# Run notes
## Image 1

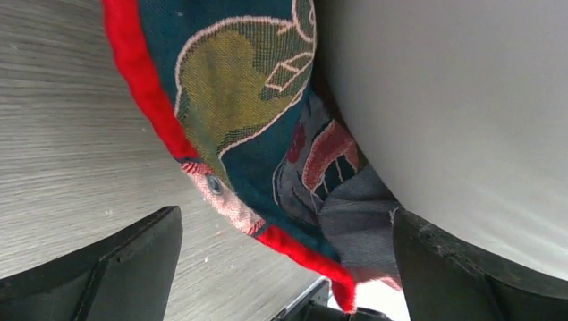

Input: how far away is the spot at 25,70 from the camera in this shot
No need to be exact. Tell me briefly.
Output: Approximately 206 mm.
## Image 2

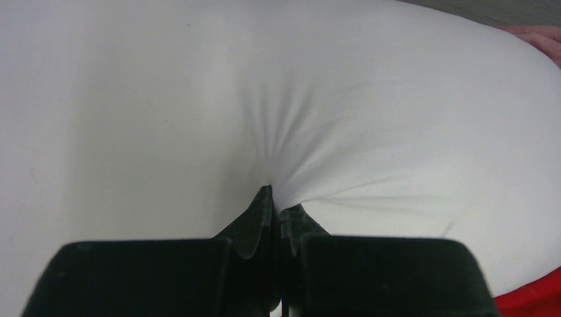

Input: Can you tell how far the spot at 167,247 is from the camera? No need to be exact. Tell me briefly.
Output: Estimated at 35 mm.
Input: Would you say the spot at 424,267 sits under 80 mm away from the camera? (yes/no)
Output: yes
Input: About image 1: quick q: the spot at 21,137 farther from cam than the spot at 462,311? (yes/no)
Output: yes
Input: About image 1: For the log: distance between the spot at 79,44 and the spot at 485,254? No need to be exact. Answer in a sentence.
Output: It comes to 238 mm.
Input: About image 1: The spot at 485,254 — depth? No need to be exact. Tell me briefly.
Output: About 93 mm.
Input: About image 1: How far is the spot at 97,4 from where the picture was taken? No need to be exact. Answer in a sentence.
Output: The spot at 97,4 sits about 240 mm away.
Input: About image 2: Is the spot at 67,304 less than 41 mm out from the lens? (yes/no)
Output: yes
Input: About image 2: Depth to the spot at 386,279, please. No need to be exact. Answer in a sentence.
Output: The spot at 386,279 sits about 31 mm away.
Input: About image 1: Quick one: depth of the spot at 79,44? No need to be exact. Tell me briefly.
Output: Roughly 231 mm from the viewpoint.
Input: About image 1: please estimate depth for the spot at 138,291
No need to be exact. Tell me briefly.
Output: 106 mm, roughly.
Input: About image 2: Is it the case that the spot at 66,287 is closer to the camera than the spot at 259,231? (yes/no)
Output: yes
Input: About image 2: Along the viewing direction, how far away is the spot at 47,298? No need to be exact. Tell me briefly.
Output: Approximately 30 mm.
